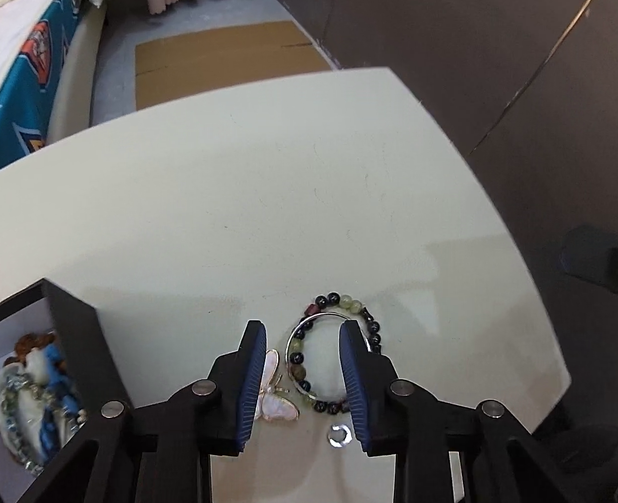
closest to lens, the spot at (375, 350) or the spot at (201, 119): The spot at (375, 350).
the black box at (73, 332) to the spot at (218, 190) straight line: 13 cm.
pale butterfly brooch position in the image: (276, 390)
white table (x, y): (248, 202)
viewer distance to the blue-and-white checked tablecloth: Not found.
nearer item, the spot at (384, 113) vs the spot at (235, 330): The spot at (235, 330).
